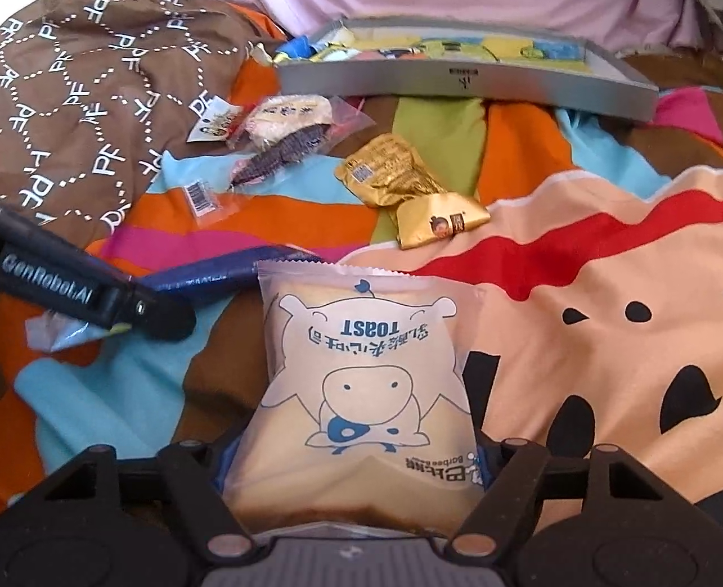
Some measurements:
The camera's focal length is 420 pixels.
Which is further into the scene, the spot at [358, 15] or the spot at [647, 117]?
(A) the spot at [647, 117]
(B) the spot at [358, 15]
B
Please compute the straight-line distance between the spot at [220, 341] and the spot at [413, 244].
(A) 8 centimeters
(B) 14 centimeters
B
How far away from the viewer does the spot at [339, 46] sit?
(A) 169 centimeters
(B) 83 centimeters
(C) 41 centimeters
C
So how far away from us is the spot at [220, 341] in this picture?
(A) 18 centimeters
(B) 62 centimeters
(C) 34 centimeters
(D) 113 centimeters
A
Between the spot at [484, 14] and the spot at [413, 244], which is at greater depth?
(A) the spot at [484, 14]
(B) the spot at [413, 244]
A
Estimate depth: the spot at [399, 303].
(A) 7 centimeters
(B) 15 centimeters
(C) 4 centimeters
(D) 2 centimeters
B
